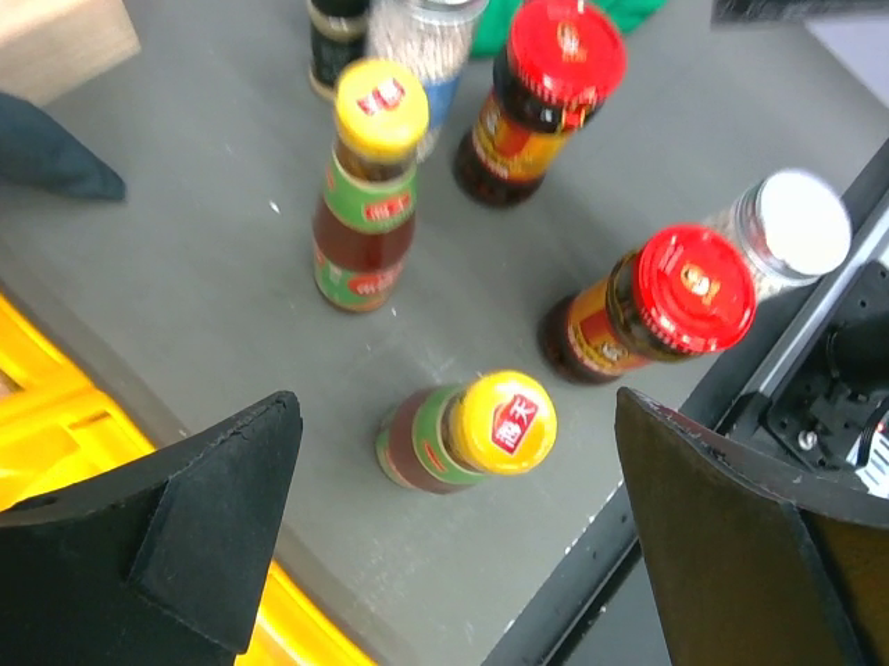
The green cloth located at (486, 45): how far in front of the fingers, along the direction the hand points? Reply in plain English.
To be level with the green cloth located at (486, 45), the gripper must still advance 364 mm.
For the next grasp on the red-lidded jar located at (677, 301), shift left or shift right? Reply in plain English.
With respect to the fingers, the red-lidded jar located at (677, 301) is located on the right.
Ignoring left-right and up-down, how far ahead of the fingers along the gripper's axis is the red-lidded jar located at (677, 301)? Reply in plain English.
Projected onto the approach axis, the distance from the fingertips to the red-lidded jar located at (677, 301) comes to 97 mm.
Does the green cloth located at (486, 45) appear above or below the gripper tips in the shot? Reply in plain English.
In the shot, the green cloth located at (486, 45) is above the gripper tips.
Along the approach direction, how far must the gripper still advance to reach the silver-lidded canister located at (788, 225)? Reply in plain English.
Along where the gripper points, the separation between its tips and the silver-lidded canister located at (788, 225) is 133 mm.
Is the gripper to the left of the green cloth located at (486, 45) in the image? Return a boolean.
True
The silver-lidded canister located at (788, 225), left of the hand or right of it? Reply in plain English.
For alignment with the silver-lidded canister located at (788, 225), the direction of travel is right.
